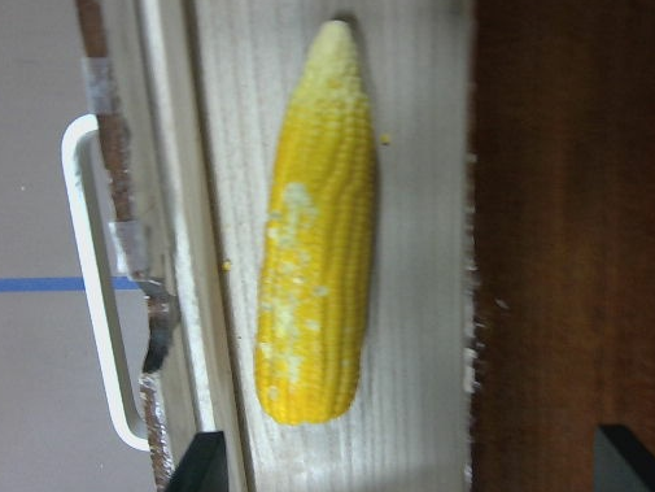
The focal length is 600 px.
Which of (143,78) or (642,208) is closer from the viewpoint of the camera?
(642,208)

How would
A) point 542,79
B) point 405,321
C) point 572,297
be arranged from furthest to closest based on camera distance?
point 405,321, point 572,297, point 542,79

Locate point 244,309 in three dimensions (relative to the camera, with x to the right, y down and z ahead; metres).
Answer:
(-0.044, 0.034, 0.327)

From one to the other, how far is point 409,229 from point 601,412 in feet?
0.416

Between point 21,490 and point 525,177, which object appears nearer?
point 525,177

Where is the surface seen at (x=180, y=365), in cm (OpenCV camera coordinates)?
(-6.9, 5.6, 28.9)

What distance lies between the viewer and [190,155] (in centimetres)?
28.7

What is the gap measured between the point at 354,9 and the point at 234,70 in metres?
0.065

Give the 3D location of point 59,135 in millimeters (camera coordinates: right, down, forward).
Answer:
(-186, -77, 425)

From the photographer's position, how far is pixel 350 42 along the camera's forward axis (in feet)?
0.861

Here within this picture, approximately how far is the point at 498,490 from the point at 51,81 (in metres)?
0.374

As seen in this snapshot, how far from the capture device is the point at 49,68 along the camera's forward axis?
413 mm

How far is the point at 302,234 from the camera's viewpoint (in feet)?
0.865

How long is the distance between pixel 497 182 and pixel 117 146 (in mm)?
146

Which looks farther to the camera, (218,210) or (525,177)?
(218,210)

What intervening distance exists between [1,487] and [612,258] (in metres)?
0.503

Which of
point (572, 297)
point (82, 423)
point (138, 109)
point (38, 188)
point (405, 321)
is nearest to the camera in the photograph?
point (572, 297)

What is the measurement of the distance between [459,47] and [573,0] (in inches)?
3.87

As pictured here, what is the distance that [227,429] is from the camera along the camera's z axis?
1.063ft

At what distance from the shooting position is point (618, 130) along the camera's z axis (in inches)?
7.92

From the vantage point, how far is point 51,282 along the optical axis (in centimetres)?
45.4

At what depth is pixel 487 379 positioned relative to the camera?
0.228m

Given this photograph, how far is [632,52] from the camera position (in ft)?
0.637
